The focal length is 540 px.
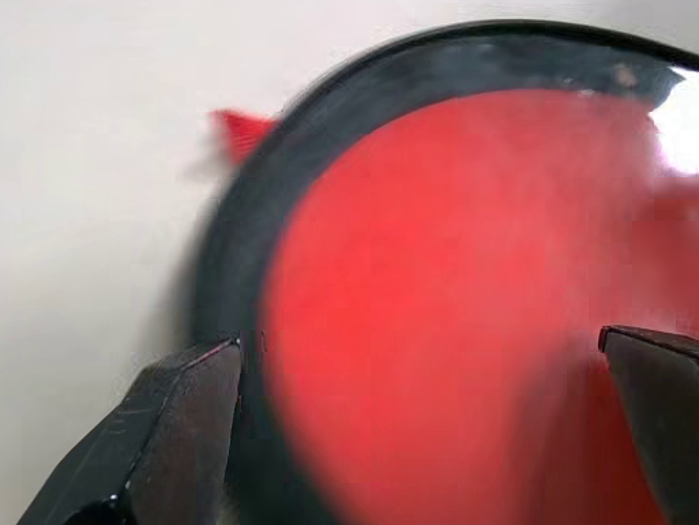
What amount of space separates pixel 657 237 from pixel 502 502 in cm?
7.8

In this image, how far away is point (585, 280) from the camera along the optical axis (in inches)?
4.87

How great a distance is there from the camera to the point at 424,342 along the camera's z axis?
0.370 ft

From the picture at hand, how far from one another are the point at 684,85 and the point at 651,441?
0.401 feet

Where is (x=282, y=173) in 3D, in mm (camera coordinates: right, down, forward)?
(-16, -21, 130)

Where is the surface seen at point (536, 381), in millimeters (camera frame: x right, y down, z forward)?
(39, 25, 109)

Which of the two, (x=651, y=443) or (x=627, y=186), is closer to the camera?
(x=651, y=443)

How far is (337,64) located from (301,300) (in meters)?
0.09

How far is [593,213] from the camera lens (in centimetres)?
13.5

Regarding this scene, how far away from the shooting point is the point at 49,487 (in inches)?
2.43

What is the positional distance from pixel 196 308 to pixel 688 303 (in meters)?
0.11

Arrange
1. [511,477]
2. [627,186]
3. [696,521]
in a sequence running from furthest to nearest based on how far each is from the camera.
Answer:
[627,186] > [511,477] > [696,521]

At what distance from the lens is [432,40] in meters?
0.16

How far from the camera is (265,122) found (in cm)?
15.8

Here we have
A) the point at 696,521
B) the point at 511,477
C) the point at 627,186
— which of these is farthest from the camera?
the point at 627,186

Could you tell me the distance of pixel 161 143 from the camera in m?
0.15

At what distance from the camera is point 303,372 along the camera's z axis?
0.11 meters

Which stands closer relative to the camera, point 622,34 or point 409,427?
point 409,427

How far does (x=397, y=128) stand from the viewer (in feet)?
0.47

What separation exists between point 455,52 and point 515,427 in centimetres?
10.8

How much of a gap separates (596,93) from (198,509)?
0.15 m

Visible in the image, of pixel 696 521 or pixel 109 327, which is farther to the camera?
pixel 109 327

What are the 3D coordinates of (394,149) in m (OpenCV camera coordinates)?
(0.012, -0.029, 0.138)
